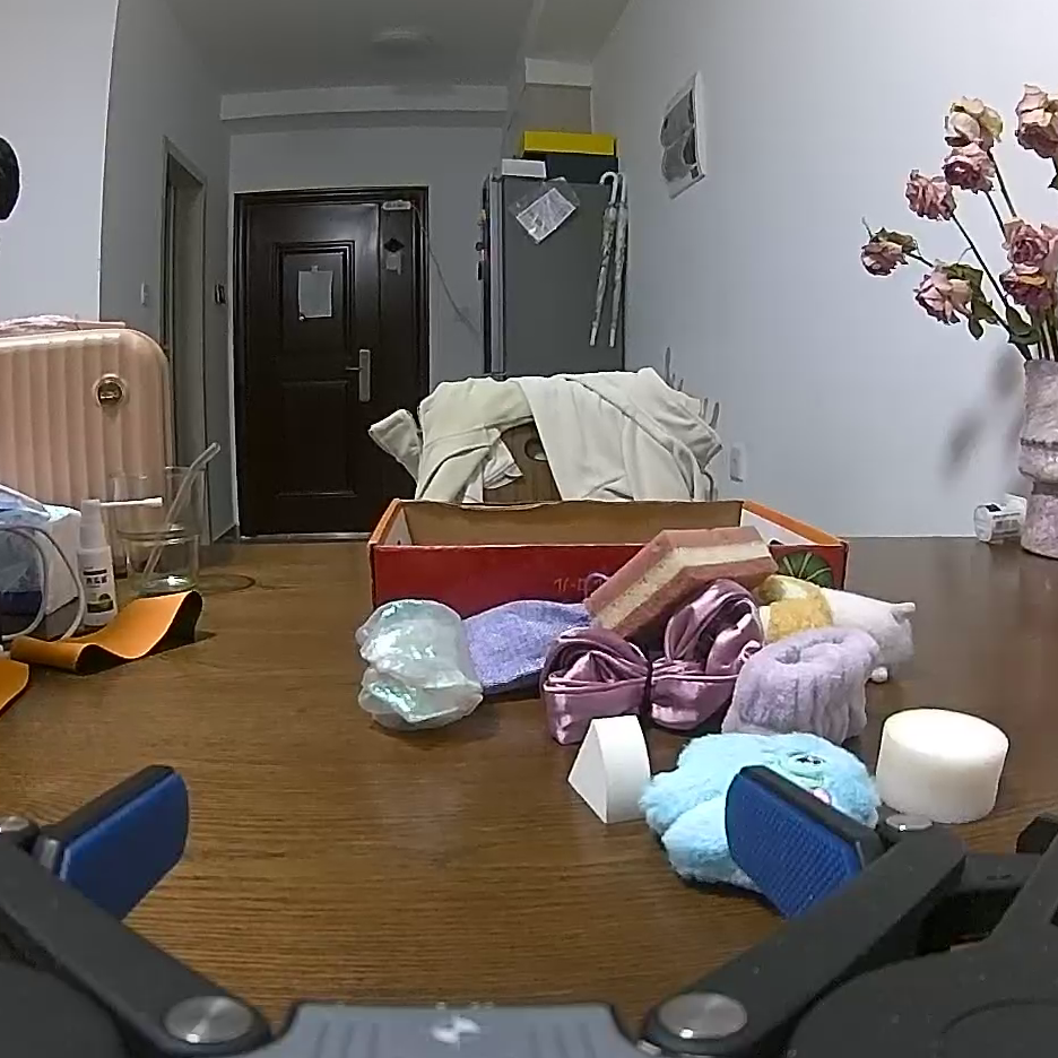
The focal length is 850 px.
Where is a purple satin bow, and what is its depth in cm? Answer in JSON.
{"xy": [710, 634], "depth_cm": 42.6}
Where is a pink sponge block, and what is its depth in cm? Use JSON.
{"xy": [678, 563], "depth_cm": 42.0}
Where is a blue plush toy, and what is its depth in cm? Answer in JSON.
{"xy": [685, 803], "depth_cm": 29.5}
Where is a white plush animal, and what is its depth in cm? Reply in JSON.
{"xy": [899, 630], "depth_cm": 47.6}
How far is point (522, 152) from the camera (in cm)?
327.9
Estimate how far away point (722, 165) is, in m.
2.12
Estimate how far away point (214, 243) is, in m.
4.46
